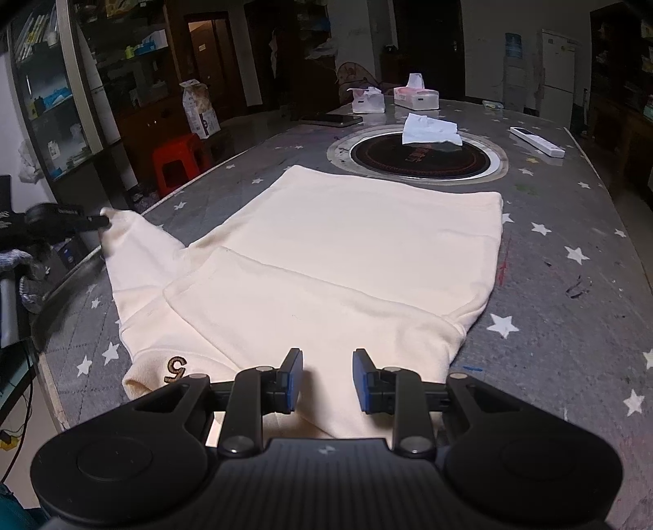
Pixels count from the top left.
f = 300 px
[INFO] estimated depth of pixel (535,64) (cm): 257.9
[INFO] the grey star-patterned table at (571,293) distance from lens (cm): 19.8
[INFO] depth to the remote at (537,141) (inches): 17.7
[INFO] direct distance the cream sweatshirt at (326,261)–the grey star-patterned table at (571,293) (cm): 22.1
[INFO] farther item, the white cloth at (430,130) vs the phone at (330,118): phone
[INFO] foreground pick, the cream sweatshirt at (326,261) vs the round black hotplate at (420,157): cream sweatshirt
